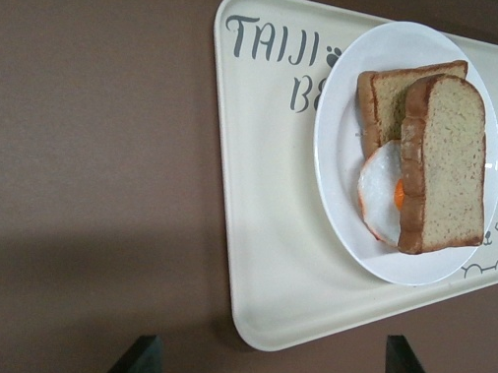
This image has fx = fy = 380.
Tell me whether the plate seen at (404, 44) or the fried egg seen at (379, 185) is closer to the end effector's fingertips. Use a full sentence. Of the plate seen at (404, 44) and the fried egg seen at (379, 185), the one the claw is nearest to is the fried egg.
is it lined up with the tray seen at (300, 290) within 1 centimetre or not no
Would the gripper still be short of the tray seen at (300, 290) after advancing 7 centimetres in the direction it points? yes
